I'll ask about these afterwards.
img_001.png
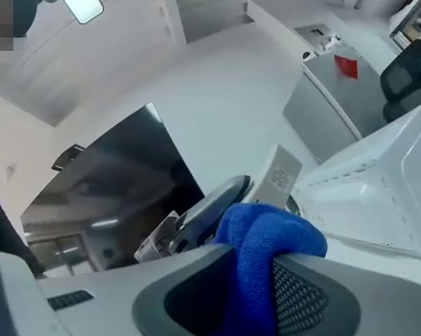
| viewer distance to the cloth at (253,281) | 9.0 cm |
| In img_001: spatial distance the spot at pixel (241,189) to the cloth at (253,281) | 8.0 cm |
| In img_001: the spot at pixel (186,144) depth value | 131.5 cm |
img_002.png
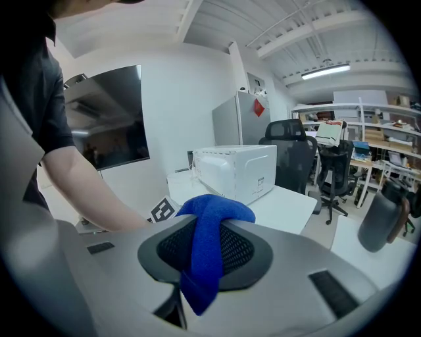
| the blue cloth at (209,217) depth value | 9.7 cm |
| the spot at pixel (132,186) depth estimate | 99.4 cm |
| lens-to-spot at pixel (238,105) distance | 81.5 cm |
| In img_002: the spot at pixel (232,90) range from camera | 133.9 cm |
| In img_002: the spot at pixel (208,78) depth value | 115.5 cm |
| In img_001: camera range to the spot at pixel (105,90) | 160.1 cm |
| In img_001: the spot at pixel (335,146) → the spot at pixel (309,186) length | 60.3 cm |
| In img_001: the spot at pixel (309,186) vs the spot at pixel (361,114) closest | the spot at pixel (309,186) |
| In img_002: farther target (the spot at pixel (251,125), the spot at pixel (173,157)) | the spot at pixel (173,157) |
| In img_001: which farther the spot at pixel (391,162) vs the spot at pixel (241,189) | the spot at pixel (391,162) |
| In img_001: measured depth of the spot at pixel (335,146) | 83.4 cm |
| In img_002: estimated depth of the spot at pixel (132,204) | 101.6 cm |
